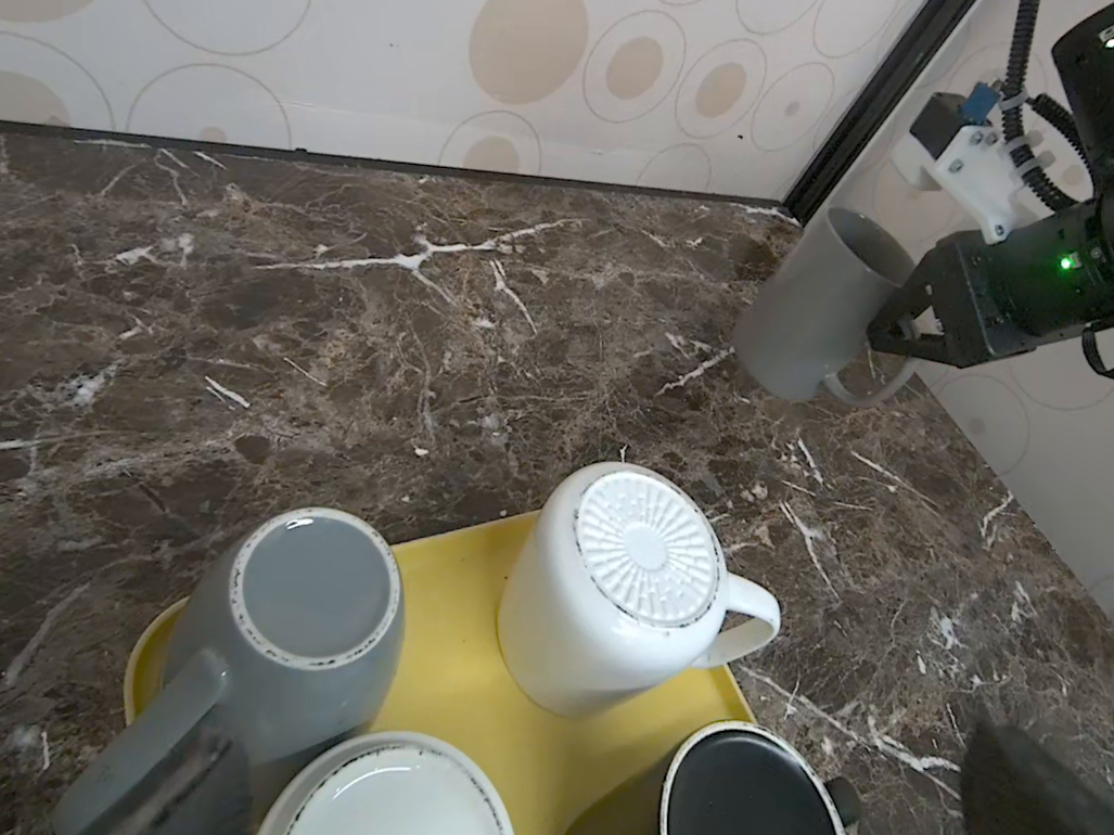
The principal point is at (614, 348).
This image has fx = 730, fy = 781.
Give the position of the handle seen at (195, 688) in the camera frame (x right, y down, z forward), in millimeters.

[-123, 92, 216]

